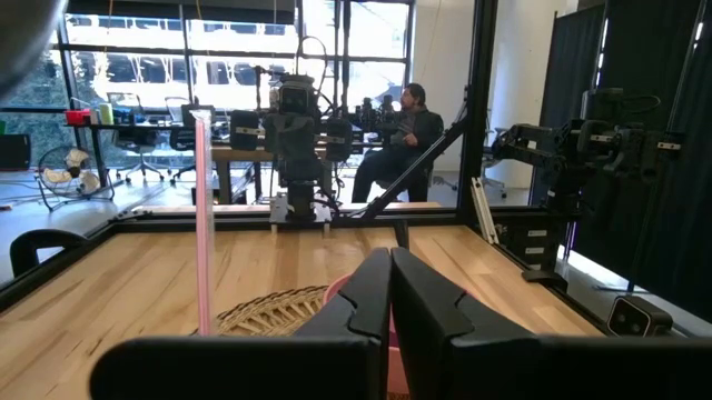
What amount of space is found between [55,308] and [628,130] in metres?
0.934

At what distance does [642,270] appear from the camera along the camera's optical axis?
228.5cm

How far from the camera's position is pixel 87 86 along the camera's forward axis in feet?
12.445

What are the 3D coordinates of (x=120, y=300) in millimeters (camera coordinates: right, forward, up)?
(-316, 474, -128)

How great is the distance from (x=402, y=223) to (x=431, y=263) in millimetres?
165

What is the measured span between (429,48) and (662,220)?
2877mm

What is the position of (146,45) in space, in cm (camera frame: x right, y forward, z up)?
(-227.5, 382.6, 170.9)

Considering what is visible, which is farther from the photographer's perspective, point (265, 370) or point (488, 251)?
point (488, 251)

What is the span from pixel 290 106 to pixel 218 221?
0.309 m

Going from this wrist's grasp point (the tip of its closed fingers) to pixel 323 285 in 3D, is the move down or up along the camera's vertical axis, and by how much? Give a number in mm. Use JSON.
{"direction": "down", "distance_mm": 99}

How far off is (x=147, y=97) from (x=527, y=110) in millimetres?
4021

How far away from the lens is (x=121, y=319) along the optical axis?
0.434 meters

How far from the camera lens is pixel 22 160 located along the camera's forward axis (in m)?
3.760

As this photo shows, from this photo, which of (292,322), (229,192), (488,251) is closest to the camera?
(292,322)

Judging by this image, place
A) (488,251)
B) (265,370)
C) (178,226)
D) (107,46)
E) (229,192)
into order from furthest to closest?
(107,46) → (229,192) → (178,226) → (488,251) → (265,370)

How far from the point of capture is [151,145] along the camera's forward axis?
3.613 metres

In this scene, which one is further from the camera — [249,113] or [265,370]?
[249,113]

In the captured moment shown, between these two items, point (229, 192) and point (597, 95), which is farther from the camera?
point (229, 192)

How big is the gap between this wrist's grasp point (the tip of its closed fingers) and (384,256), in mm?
14

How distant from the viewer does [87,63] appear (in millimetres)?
3758

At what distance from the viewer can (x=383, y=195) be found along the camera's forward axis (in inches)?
30.28

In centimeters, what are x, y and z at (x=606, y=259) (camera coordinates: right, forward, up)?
(174.6, 250.8, -38.9)

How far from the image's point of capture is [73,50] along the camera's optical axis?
12.194 ft

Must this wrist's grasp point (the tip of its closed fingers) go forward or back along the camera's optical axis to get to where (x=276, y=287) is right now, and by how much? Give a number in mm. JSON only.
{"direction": "forward", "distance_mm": 409}

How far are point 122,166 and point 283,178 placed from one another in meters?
3.844

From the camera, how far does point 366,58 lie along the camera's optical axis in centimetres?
402.3

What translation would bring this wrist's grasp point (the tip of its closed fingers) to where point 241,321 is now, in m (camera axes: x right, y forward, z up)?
(-0.148, 0.317, -0.121)
